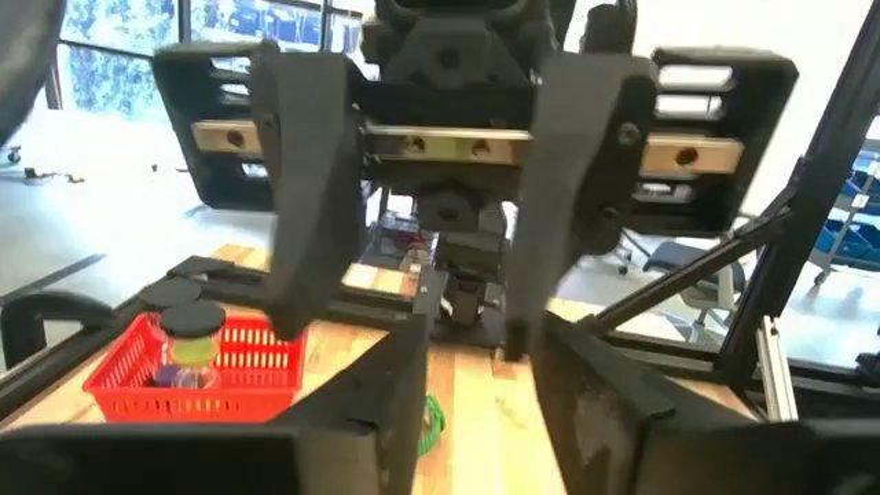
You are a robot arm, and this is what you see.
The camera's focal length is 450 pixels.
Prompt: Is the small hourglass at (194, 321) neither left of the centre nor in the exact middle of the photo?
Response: No.

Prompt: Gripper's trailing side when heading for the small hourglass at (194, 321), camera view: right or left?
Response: Right.

